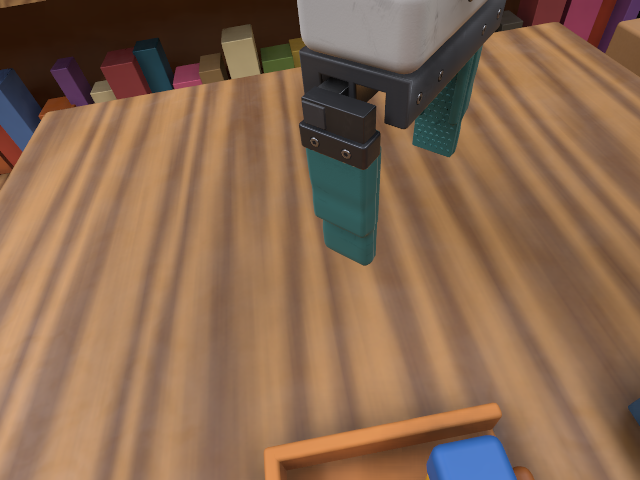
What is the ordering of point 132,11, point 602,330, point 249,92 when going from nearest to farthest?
point 602,330
point 249,92
point 132,11

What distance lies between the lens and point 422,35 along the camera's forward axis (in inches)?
4.87

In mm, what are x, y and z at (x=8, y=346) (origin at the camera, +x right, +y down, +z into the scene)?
(-290, 99, 369)

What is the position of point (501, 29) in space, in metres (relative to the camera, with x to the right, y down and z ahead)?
(0.669, -0.776, 1.461)

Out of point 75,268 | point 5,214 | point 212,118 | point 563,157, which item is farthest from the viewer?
point 212,118

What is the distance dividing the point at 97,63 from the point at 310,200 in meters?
1.865

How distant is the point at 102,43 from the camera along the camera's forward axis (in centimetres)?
176.4

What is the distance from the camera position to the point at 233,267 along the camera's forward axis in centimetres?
40.3

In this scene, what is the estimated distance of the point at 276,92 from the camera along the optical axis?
2.057 ft

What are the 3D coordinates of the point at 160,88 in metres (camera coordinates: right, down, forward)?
(-0.589, -0.559, 1.463)

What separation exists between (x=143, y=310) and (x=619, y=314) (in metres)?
0.419

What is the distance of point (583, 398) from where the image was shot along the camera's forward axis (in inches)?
11.32

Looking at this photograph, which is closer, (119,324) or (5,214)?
(119,324)

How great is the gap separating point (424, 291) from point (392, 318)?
4.1 centimetres

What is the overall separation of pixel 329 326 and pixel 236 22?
1824mm

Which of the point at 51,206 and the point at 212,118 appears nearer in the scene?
the point at 51,206

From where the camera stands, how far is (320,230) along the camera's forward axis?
1.388 feet

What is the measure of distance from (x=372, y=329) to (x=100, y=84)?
5.162 ft

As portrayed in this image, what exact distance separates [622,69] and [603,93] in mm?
77

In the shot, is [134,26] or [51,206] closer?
[51,206]

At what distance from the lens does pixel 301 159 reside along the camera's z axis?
1.665 feet

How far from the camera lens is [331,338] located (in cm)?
34.0

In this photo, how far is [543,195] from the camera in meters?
0.422
